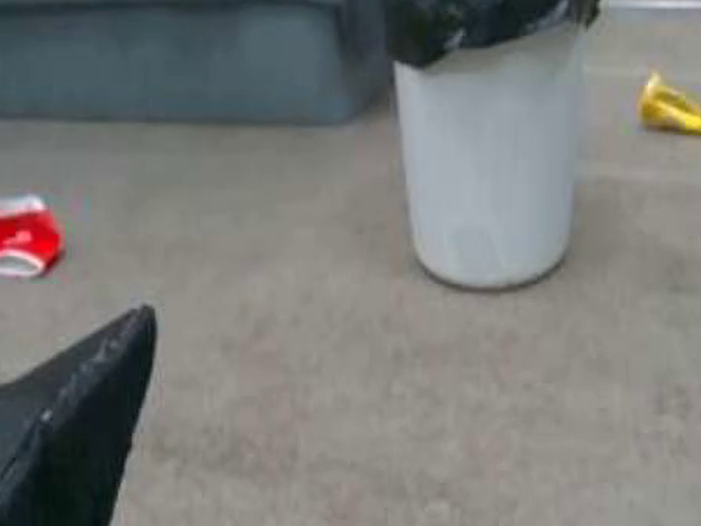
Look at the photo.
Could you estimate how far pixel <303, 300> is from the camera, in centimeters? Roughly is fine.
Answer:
93 centimeters
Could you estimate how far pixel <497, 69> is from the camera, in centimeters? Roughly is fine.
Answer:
80 centimeters
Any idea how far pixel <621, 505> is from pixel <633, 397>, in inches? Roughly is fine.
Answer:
5 inches
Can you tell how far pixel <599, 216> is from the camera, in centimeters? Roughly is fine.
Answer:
101 centimeters
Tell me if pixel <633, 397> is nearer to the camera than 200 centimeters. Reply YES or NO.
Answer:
YES
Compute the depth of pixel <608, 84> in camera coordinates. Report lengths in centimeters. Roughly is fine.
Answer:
142 centimeters
